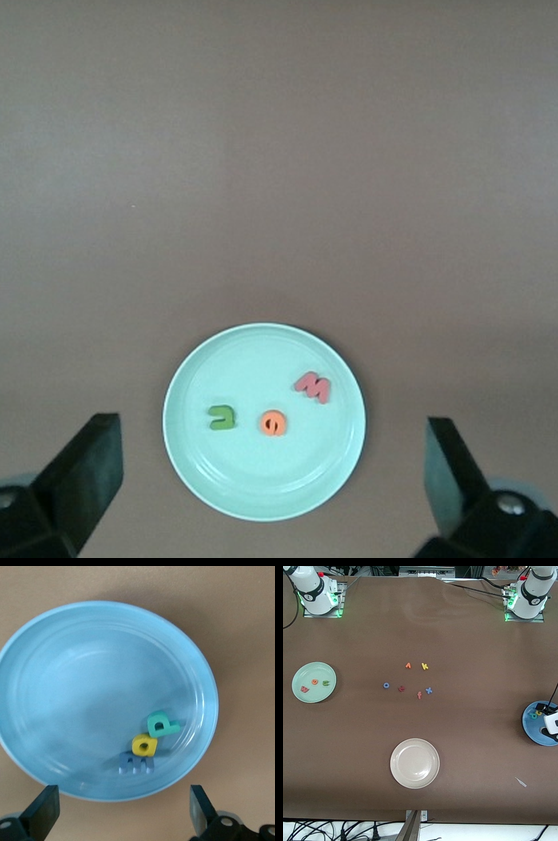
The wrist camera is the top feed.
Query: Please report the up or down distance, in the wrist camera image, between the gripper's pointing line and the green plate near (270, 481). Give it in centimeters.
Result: Down: 22 centimetres
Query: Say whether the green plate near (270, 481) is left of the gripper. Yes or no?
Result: Yes
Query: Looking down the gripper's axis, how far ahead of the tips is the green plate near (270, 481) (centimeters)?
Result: 33 centimetres
